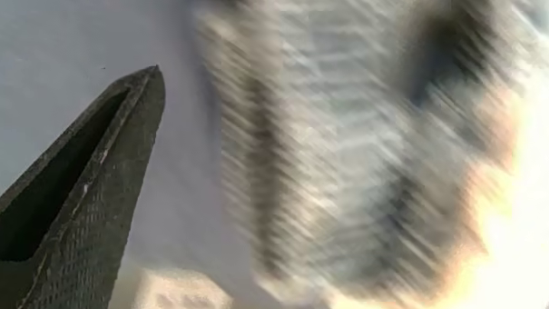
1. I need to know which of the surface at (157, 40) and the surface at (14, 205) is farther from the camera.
surface at (157, 40)
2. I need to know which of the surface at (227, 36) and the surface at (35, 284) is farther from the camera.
surface at (227, 36)
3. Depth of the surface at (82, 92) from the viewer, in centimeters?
18.0
